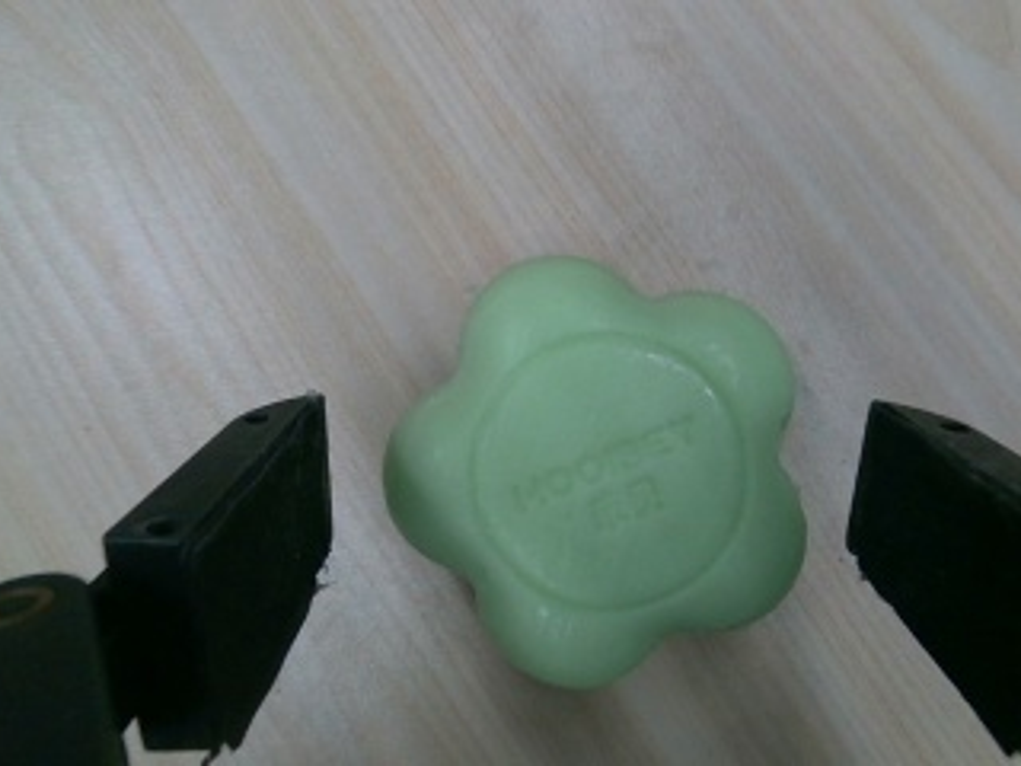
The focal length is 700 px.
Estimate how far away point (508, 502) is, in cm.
9.8
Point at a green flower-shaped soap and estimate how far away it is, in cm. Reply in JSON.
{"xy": [591, 486], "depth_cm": 9.8}
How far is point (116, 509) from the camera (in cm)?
13.1
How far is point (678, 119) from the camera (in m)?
0.13
